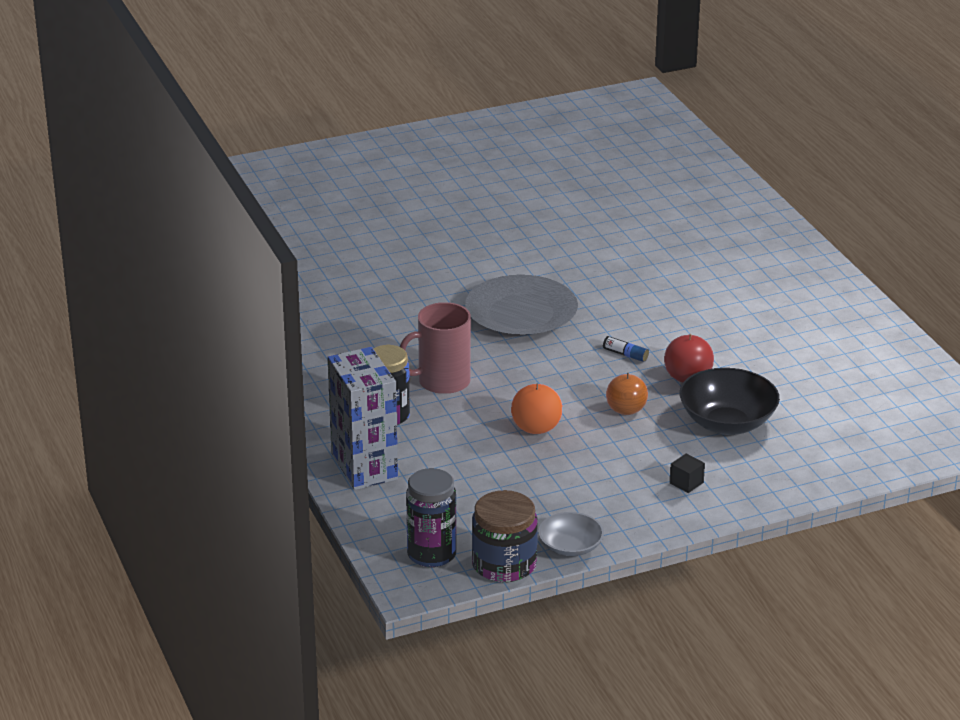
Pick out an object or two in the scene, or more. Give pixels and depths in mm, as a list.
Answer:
- mug (443,347): 3443 mm
- bowl (729,400): 3460 mm

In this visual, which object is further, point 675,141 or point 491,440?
point 675,141

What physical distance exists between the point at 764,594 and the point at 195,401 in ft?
4.201

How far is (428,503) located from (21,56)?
3.187 m

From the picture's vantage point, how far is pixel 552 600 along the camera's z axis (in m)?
4.105

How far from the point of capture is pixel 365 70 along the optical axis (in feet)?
19.195

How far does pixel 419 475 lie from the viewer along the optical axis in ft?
10.186

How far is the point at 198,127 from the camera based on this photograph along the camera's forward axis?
295.7cm

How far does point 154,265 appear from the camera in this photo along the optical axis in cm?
335.4

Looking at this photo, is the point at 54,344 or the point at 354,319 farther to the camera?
the point at 54,344

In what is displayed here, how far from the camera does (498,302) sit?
369.6 centimetres

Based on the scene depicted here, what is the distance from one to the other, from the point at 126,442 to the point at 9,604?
0.432 meters

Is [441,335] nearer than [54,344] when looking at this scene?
Yes

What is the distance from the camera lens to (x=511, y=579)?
10.185ft

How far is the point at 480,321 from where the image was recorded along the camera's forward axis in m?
3.624

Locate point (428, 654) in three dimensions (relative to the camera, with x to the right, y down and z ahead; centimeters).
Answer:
(-8.8, 50.3, 398.3)

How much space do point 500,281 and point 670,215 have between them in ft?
1.238

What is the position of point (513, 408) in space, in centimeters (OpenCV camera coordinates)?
(4.9, 7.0, 337.9)
